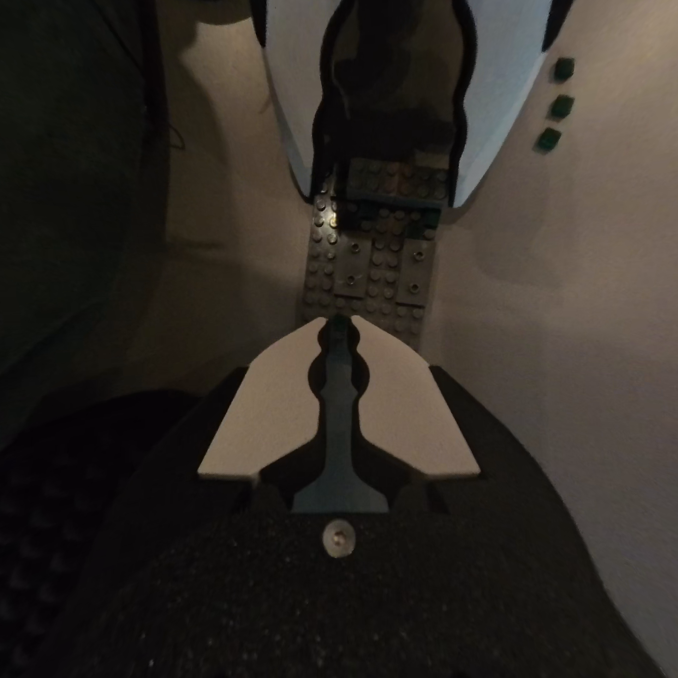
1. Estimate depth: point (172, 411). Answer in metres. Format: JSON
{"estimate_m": 0.143}
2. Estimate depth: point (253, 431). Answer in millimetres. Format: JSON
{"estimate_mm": 73}
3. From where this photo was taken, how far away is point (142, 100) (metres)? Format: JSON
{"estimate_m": 0.134}
